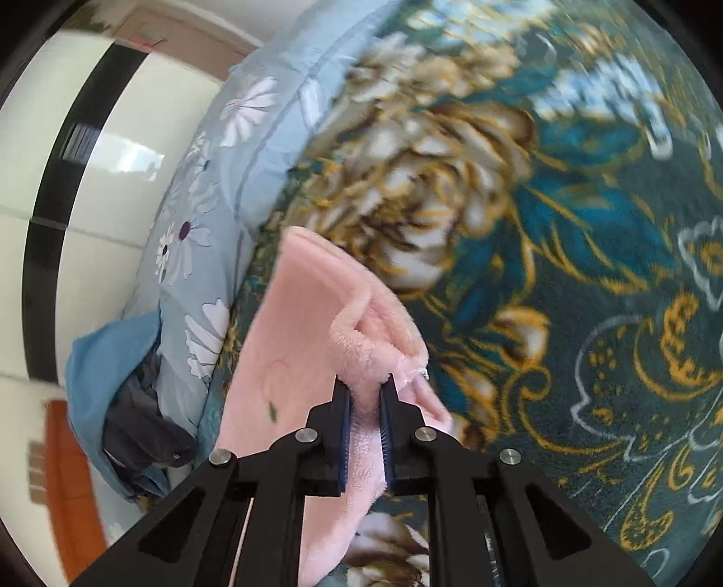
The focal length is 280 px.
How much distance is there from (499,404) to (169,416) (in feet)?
1.58

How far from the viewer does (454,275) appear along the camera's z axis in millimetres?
158

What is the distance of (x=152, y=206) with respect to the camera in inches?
43.52

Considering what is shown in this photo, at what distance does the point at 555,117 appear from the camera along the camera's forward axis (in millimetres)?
117

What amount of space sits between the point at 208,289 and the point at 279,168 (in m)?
0.17

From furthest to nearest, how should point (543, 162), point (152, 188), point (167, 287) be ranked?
point (152, 188) → point (167, 287) → point (543, 162)

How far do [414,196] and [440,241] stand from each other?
43mm

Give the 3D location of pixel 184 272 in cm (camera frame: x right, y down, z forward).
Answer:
(-25.3, -5.3, 33.7)

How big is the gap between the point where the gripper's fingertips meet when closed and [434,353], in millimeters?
54

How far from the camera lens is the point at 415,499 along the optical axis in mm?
152

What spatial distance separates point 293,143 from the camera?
267mm

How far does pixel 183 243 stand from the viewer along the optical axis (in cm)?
35.6

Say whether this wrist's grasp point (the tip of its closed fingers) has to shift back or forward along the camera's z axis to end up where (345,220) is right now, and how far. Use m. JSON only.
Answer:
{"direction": "forward", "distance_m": 0.093}

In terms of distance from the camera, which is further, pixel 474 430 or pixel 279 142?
pixel 279 142

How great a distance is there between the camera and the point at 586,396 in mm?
100

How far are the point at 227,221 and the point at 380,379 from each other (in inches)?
10.61

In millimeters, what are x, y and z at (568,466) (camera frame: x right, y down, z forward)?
(109, 83, 98)

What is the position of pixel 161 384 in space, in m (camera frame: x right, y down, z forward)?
(-0.357, 0.134, 0.393)

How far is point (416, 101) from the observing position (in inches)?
7.57

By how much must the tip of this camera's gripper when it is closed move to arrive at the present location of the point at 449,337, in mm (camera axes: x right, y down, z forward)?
(50, -20, 27)

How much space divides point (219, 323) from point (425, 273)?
0.854 feet

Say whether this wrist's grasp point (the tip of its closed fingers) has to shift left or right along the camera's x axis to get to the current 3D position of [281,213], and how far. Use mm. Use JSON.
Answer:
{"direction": "left", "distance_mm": 90}

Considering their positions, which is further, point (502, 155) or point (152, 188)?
point (152, 188)

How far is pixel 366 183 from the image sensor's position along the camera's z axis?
214mm

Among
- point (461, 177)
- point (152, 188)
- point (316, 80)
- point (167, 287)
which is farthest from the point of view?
point (152, 188)

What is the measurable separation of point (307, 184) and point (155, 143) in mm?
1404

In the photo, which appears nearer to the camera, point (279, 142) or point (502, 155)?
point (502, 155)
